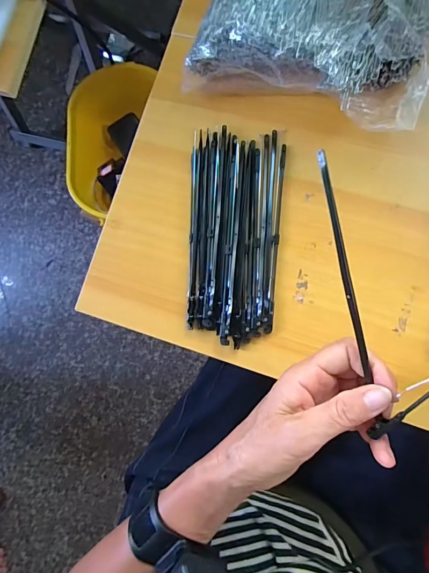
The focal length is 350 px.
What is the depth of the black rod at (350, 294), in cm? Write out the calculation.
Opposite edges: (324, 153), (380, 438)
Real size ~ 18.4 cm
Size in pixels = sqrt((380 - 324)**2 + (438 - 153)**2) = 290 px
Distance = focal length * real size / size in pixels = 350 * 18.4 / 290 = 22.2 cm
